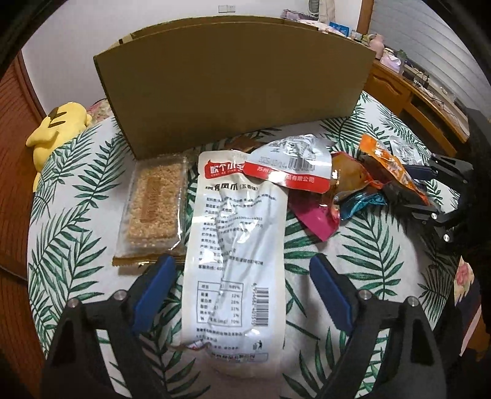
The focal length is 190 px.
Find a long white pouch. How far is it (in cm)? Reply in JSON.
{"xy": [236, 242], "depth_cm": 11.6}
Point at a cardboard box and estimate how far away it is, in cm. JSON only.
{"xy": [233, 83], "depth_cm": 14.2}
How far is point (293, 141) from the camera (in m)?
0.15
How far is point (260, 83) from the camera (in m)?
0.15
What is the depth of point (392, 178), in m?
0.14
